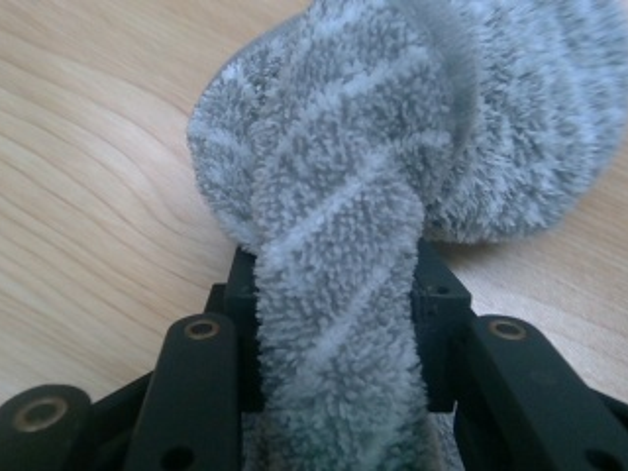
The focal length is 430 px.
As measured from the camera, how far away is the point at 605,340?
0.135 meters

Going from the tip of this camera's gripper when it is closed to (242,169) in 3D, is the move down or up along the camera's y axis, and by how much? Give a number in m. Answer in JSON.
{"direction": "up", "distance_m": 0.019}

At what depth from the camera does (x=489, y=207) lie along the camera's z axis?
0.096m

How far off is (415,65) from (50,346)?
5.13 inches

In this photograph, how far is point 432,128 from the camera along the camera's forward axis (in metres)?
0.077

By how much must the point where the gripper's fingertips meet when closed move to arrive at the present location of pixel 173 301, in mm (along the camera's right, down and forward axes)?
(-47, 15, 21)

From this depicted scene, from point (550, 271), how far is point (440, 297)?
0.085 meters

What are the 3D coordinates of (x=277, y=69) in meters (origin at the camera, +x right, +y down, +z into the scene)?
(-0.007, -0.032, 0.081)

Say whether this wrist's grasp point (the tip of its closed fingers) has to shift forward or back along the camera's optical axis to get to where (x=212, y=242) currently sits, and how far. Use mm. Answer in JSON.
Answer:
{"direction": "forward", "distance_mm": 27}

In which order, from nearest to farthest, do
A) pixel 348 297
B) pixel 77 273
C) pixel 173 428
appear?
pixel 173 428, pixel 348 297, pixel 77 273

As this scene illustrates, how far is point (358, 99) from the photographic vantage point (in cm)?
7.4

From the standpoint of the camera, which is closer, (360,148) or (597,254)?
(360,148)

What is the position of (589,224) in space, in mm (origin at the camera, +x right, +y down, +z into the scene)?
(91, -4, 146)

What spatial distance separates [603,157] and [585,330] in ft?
0.205

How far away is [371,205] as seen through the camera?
7.4cm

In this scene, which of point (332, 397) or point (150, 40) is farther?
point (150, 40)

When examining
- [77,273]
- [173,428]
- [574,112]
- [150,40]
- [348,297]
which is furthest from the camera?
[150,40]

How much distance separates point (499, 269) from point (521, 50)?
0.073m

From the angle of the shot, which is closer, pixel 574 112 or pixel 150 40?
pixel 574 112

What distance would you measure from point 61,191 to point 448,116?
0.131m

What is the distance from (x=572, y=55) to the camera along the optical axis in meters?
0.095

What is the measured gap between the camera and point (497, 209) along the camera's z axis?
0.097 m

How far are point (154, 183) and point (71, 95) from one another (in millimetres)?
52

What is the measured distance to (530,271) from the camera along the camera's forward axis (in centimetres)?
14.1

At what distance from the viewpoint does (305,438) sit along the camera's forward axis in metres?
0.070

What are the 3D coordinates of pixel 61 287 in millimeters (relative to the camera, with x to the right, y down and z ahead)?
(-82, 17, 134)

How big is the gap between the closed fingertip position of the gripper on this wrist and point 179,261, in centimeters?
5.3
